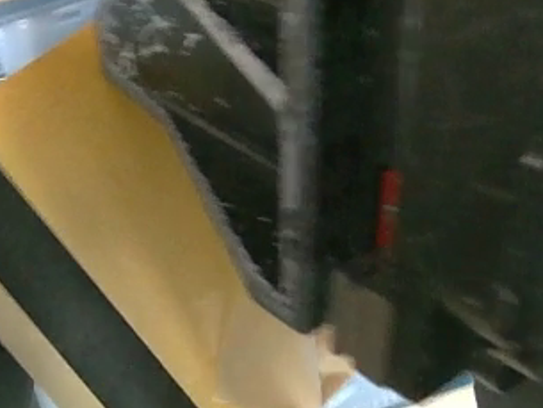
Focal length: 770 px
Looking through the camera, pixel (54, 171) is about 12 centimetres away.
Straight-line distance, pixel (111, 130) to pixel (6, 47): 4 centimetres.
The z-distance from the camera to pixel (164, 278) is 13 centimetres.
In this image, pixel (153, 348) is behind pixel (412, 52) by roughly 8 centimetres.
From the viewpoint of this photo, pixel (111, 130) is 13 centimetres away.
